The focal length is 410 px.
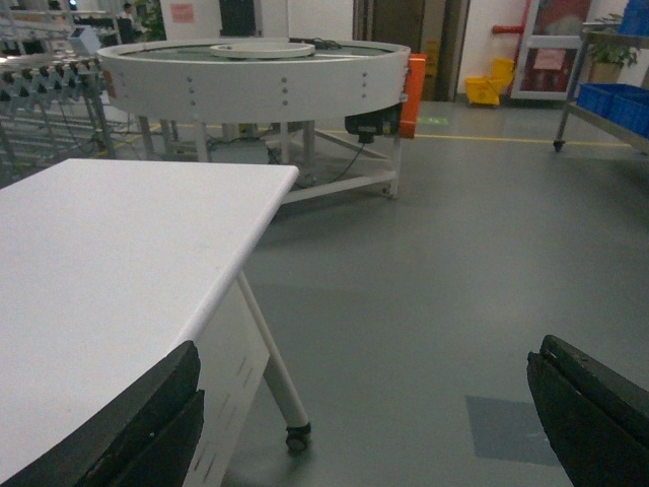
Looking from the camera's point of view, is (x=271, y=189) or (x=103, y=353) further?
(x=271, y=189)

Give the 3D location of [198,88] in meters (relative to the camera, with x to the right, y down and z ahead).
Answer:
(-0.550, -0.669, 1.635)

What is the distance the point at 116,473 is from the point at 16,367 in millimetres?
380

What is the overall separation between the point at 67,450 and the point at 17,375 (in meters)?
0.370

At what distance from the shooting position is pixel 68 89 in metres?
2.076

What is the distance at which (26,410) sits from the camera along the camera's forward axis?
318 mm

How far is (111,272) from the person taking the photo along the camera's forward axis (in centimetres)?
48.1

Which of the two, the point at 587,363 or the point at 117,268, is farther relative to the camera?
the point at 117,268

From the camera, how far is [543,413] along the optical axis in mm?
102

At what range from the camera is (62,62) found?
209.5 cm

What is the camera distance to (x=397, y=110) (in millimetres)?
2132

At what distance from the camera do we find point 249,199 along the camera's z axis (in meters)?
0.650

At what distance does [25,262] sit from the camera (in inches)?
19.98

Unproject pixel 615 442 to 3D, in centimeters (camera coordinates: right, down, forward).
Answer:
(5.3, 3.5, 7.7)

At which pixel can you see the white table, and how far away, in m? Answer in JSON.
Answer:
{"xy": [123, 264], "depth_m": 0.497}

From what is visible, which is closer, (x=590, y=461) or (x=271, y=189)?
(x=590, y=461)

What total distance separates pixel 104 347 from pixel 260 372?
1.695ft

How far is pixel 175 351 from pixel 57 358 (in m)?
0.351
